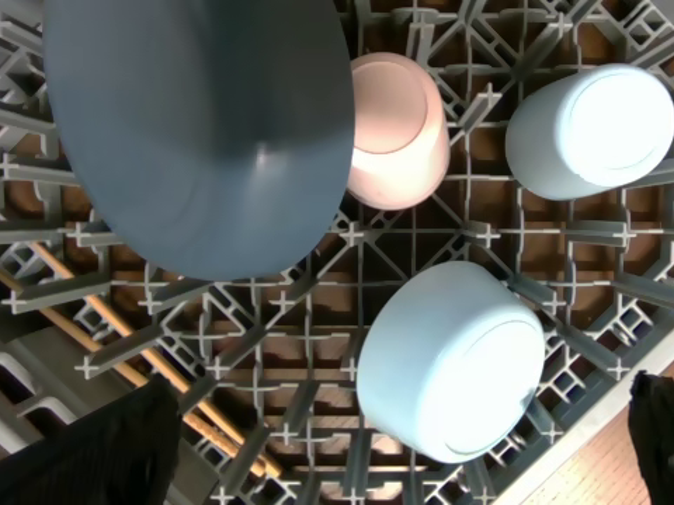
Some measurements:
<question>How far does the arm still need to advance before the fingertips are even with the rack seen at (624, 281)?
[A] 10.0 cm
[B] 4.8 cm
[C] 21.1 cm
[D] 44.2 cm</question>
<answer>C</answer>
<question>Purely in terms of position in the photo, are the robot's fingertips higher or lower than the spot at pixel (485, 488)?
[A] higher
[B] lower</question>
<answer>A</answer>
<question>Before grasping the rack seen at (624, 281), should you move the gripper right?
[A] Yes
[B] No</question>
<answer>A</answer>
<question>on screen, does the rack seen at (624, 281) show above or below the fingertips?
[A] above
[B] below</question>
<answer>A</answer>
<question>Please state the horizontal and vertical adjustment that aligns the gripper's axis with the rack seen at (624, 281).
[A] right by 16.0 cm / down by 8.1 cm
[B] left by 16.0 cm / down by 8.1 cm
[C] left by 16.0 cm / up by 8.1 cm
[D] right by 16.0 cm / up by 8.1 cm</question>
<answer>A</answer>
